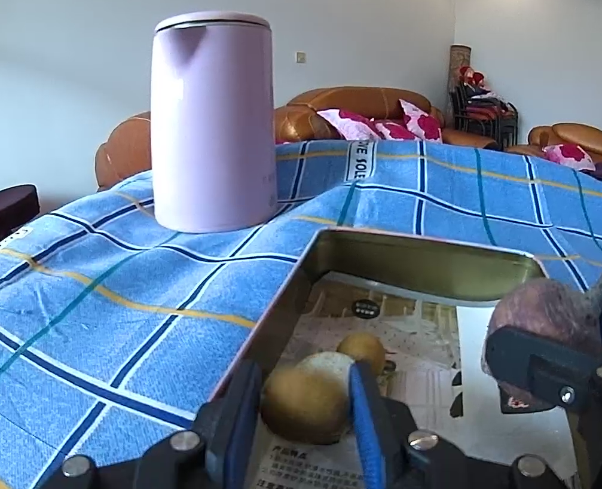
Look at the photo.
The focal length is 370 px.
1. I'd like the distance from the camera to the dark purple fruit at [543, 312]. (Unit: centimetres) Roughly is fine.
about 10 cm
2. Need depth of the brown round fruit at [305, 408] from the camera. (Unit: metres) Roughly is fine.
about 0.10 m
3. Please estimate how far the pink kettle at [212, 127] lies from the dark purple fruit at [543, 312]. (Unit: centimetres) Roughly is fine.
about 30 cm
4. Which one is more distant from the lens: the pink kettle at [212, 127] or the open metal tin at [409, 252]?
the pink kettle
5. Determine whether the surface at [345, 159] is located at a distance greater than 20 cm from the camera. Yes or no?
yes
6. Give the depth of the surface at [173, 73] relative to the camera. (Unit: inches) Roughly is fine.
about 12 in
